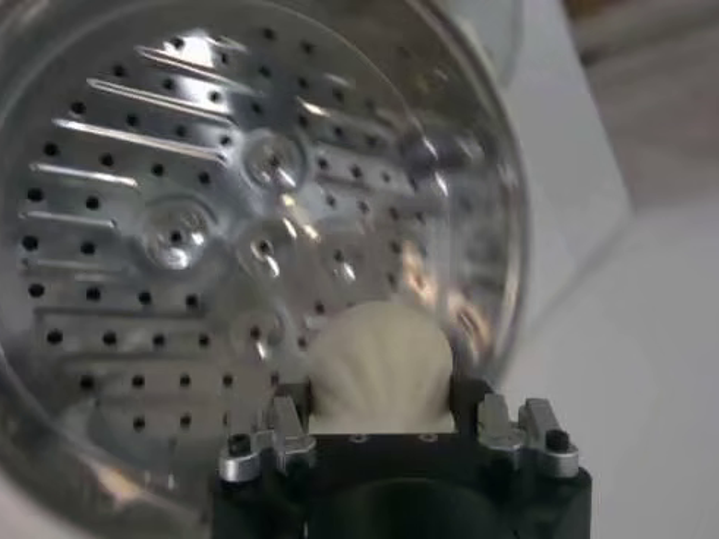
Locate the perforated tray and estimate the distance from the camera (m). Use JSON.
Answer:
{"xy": [166, 235], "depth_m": 0.262}

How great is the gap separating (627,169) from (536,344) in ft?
1.413

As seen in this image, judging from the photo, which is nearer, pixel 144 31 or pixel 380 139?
pixel 144 31

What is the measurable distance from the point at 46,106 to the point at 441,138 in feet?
0.729

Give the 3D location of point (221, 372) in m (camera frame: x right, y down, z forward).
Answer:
(-0.081, 0.061, 0.282)

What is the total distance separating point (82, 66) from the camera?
23.5 centimetres

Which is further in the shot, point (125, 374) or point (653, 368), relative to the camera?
point (653, 368)

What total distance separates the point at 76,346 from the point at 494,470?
0.682ft

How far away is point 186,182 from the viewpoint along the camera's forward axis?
0.872 ft

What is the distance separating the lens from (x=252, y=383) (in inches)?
11.52

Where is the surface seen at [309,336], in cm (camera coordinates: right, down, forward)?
(-3.2, 4.3, 30.9)

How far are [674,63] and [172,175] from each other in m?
1.253

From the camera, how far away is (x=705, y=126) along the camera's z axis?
0.826 m

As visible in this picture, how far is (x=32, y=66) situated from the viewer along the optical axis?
0.217 m

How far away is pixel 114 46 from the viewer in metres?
0.242

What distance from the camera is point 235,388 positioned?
287 millimetres

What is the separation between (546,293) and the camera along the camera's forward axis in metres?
0.629

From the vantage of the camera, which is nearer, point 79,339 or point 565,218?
point 79,339

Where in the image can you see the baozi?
[381,368]
